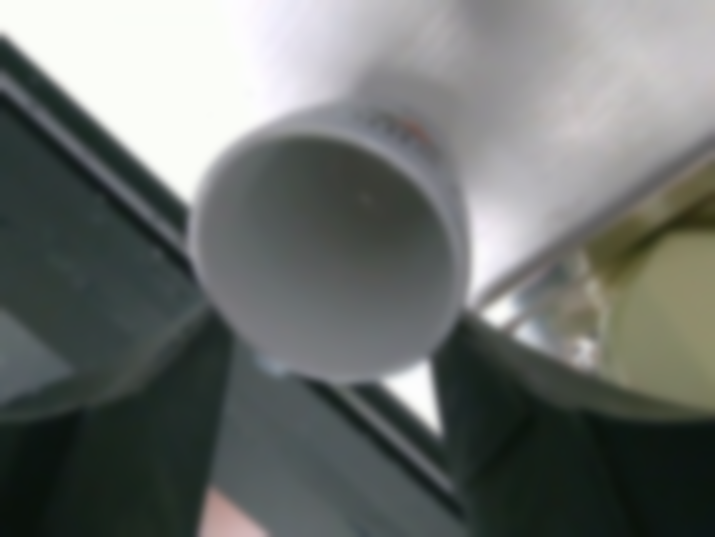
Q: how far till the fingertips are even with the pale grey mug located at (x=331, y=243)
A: 1.0in.
